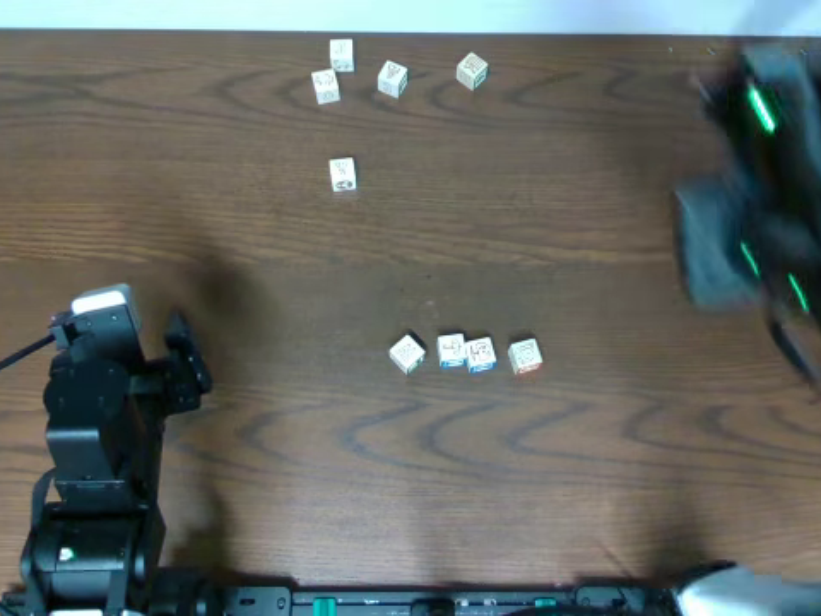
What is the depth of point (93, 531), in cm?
53.9
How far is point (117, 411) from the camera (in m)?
0.533
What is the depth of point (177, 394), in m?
0.673
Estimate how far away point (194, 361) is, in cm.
67.8
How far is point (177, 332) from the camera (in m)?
0.666
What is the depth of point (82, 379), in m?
0.548
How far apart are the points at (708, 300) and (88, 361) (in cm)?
42.3
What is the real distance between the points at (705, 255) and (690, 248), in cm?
1.0
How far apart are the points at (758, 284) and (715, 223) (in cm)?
5.3
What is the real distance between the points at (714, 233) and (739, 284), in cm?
3.6
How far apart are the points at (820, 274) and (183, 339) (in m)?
0.488
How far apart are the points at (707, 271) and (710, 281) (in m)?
0.007
